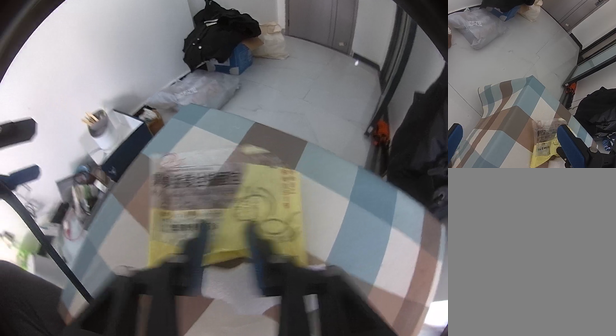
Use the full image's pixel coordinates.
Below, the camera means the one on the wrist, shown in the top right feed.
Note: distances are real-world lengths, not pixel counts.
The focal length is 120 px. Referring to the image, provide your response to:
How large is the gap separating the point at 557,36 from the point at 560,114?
1620 mm

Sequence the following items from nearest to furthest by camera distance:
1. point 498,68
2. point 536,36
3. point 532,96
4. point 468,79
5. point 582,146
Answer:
1. point 582,146
2. point 532,96
3. point 468,79
4. point 498,68
5. point 536,36

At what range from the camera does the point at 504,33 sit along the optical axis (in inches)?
37.80

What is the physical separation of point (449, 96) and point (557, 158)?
57.9 cm

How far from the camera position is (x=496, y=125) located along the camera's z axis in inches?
9.04

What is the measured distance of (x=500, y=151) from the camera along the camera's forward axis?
0.177m

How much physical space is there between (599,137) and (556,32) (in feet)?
5.479

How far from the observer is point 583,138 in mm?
353

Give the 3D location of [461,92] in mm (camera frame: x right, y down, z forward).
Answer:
(-385, 40, 549)

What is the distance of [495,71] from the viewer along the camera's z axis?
0.744m

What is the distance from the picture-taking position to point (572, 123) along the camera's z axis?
0.336 m

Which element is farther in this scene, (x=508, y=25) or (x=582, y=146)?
(x=508, y=25)

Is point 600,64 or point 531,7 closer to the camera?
point 600,64

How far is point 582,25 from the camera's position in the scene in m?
1.907

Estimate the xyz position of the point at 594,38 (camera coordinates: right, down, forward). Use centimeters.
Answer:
(127.9, -90.3, 192.5)

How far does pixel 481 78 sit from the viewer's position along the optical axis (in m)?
0.658

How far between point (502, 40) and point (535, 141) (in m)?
0.860
